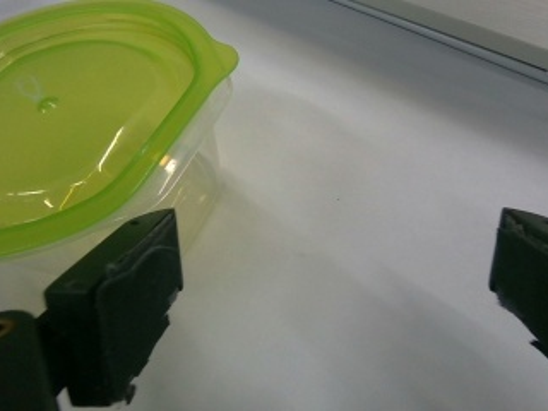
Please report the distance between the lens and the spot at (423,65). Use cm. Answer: Approx. 18.6 centimetres
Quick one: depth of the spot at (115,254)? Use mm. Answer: Approx. 73 millimetres
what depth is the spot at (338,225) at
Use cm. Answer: Approx. 14.7 centimetres
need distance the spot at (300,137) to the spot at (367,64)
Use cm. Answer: Approx. 6.0 centimetres
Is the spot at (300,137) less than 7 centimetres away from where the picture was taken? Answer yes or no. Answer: No
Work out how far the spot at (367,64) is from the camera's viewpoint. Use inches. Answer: Approx. 7.6 inches
